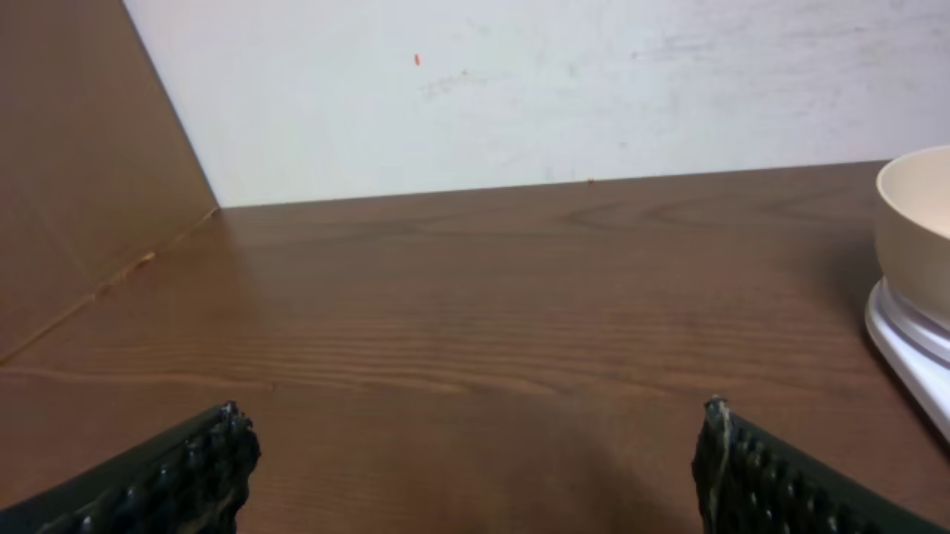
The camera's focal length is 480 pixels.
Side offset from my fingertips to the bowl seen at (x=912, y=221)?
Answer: 21.9 cm to the right.
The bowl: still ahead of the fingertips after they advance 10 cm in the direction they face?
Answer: Yes.
